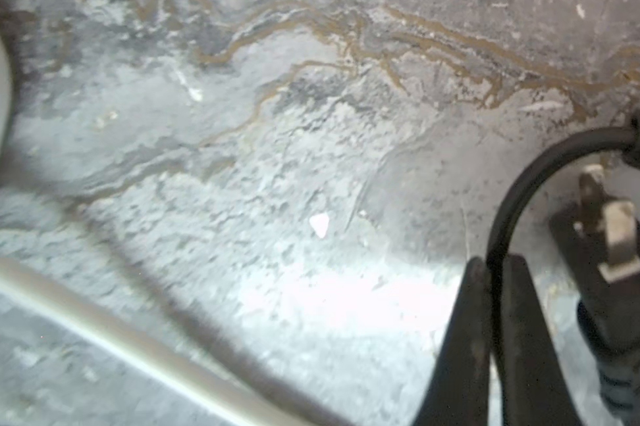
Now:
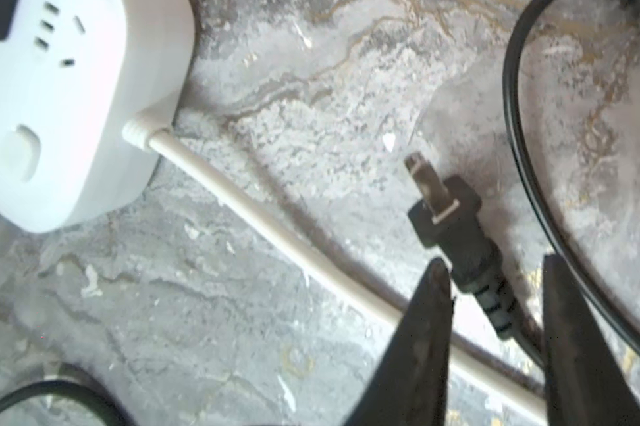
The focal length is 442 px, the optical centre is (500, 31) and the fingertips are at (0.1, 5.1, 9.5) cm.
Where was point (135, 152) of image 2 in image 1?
out of view
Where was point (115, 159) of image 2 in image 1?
out of view
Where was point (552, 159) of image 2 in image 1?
[533, 239]
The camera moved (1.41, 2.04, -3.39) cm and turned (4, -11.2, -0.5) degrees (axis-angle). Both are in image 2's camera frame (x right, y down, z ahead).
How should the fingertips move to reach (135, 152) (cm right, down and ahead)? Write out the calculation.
Match in image 1: out of view, so can't triangulate
Depth ~ 16.7 cm
Right of the camera ~ -13.7 cm
Down from the camera ~ 4.3 cm
From the fingertips = (right, down, depth) - fingertips = (-13.7, 4.3, 16.7) - (0.1, 5.1, 9.5) = (-13.8, -0.8, 7.2) cm
Is that point where the fingertips would close? no
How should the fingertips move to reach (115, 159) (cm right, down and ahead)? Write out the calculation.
Match in image 1: out of view, so can't triangulate
Depth ~ 16.0 cm
Right of the camera ~ -13.9 cm
Down from the camera ~ 4.4 cm
From the fingertips = (right, down, depth) - fingertips = (-13.9, 4.4, 16.0) - (0.1, 5.1, 9.5) = (-14.0, -0.7, 6.5) cm
Is that point where the fingertips would close? no
